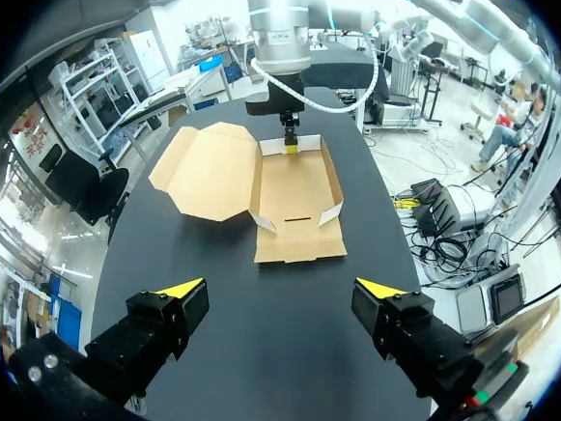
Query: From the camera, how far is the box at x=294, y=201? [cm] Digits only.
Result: 39
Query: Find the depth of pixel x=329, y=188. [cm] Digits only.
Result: 39
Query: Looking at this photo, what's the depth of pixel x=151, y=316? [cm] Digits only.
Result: 6
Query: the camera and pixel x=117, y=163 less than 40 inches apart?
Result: Nope.
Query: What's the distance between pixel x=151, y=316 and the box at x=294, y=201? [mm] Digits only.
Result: 340
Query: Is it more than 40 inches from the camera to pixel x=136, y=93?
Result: Yep.
